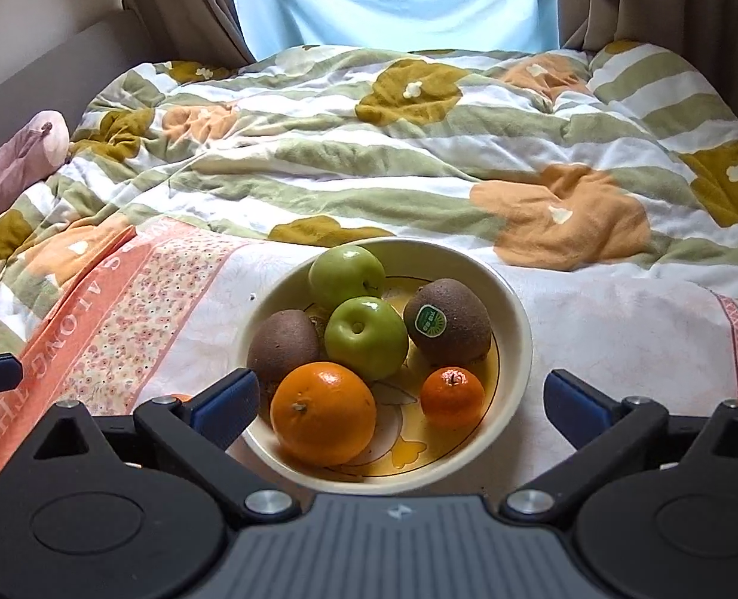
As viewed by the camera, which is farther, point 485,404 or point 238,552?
point 485,404

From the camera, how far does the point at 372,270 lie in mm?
310

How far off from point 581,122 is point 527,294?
1.816 ft

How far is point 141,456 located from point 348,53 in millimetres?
1199

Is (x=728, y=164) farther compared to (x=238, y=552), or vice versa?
(x=728, y=164)

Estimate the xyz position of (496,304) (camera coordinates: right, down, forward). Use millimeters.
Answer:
(85, 4, 292)

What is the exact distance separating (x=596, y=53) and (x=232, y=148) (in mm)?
989

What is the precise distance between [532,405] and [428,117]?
0.701 metres

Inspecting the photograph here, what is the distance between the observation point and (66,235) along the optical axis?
0.847m

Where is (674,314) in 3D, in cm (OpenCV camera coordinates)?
(22.9, 1.5, 27.9)

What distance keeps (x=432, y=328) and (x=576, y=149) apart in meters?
0.593

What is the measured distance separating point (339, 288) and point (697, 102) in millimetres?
882

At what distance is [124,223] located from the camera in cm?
88.5

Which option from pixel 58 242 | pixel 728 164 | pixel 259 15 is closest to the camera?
pixel 728 164

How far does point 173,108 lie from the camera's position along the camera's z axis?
107.1 centimetres

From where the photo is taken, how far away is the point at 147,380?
0.344 metres

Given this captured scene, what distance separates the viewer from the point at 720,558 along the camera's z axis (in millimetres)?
36

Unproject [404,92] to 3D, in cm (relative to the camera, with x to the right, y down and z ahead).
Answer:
(7.5, -45.4, 90.3)

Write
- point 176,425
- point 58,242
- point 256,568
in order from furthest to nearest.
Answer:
point 58,242 → point 176,425 → point 256,568

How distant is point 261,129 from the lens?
0.969 meters

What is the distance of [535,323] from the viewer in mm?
307

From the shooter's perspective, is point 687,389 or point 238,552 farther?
point 687,389

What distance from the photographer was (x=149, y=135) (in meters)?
1.036
